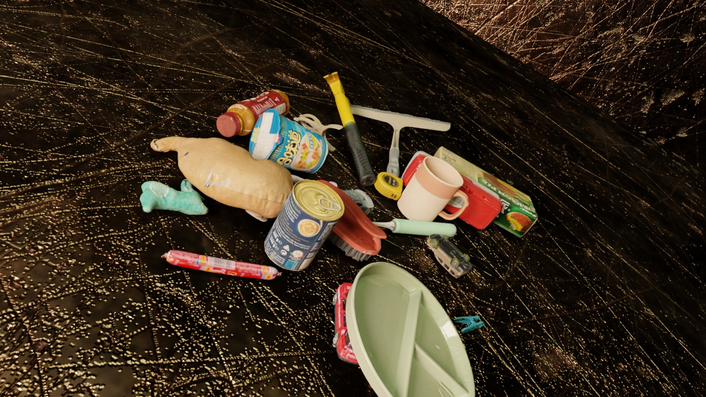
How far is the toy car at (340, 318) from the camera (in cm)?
66.3
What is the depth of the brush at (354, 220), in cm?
79.1
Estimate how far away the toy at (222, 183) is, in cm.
74.4
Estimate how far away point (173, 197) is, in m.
0.68
